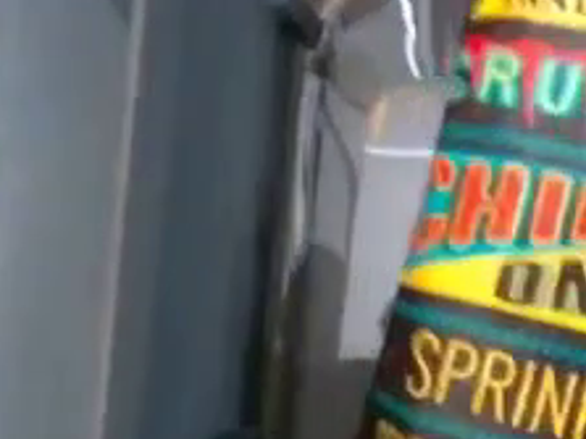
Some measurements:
Q1. Roughly how far is pixel x=229, y=369 from the yellow-lidded jar seen at x=579, y=295 in the actual scene?
A1. 6.9 cm.

Q2. Of the yellow-lidded jar seen at x=579, y=295 and pixel x=248, y=148, which is a longer way from the camera?
A2. Pixel x=248, y=148.

Q3. What's the length of the vector from pixel x=316, y=32 to pixel x=271, y=164?
A3. 2.4 cm.

Q4. From this vantage point, how far off is pixel x=563, y=177?
A4. 9.2 cm.

